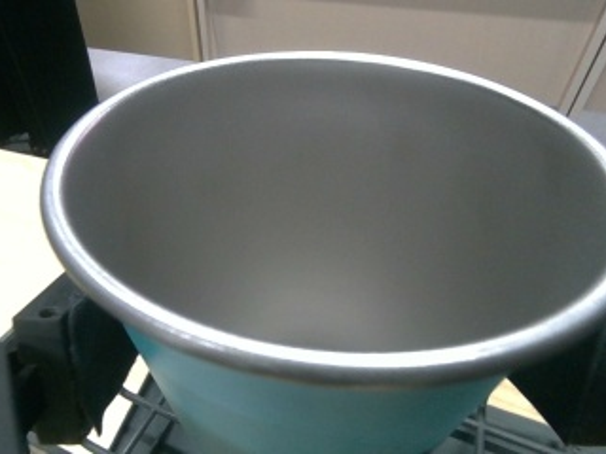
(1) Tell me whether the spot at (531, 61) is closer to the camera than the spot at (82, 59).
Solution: nope
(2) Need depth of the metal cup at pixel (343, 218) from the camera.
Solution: ~11.5 centimeters
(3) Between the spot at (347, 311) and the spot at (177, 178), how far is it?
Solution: ~6.8 centimeters
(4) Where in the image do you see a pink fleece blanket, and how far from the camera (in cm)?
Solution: pink fleece blanket not found
